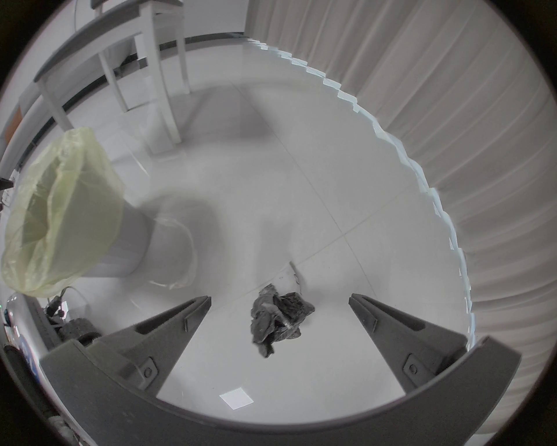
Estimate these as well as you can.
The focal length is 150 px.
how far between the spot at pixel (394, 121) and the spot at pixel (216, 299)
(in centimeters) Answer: 109.0 centimeters
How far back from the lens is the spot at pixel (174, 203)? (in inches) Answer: 13.4 inches
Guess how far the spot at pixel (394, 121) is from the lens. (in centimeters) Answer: 58.8 centimeters
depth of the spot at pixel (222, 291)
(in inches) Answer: 11.8 inches
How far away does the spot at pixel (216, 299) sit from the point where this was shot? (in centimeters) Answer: 29.1 centimeters
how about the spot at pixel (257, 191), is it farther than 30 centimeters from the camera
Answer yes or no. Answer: yes
